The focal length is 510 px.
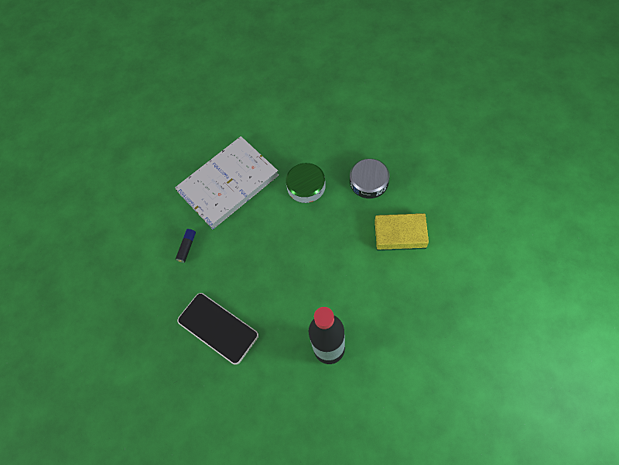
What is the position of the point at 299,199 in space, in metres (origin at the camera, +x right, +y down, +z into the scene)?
(-0.022, -0.071, 1.095)

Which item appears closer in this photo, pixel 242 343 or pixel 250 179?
pixel 242 343

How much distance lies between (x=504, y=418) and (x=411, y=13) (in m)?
0.990

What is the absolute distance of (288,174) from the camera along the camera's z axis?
3.613 ft

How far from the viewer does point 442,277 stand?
1017 mm

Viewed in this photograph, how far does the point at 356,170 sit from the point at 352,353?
0.384 m

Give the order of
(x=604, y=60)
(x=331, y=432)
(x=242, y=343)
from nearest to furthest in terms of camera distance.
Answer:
1. (x=331, y=432)
2. (x=242, y=343)
3. (x=604, y=60)

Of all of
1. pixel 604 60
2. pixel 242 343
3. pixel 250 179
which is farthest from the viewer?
pixel 604 60

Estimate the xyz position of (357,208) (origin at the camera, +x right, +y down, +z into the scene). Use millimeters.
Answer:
(102, -51, 1094)

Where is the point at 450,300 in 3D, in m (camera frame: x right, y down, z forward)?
(0.277, 0.133, 0.997)

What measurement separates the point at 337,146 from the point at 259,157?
0.180 meters

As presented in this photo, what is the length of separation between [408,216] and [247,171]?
36.6cm

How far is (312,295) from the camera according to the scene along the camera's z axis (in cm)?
102.1

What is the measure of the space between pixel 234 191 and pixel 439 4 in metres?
0.741

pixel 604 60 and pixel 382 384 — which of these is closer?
pixel 382 384

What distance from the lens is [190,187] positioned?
1.123 m

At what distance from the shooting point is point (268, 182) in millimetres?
1133

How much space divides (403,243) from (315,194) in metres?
0.213

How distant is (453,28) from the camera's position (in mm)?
1286

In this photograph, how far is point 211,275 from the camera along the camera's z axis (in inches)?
41.51

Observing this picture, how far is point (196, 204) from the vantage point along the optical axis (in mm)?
1103

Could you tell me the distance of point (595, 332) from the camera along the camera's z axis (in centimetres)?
95.3
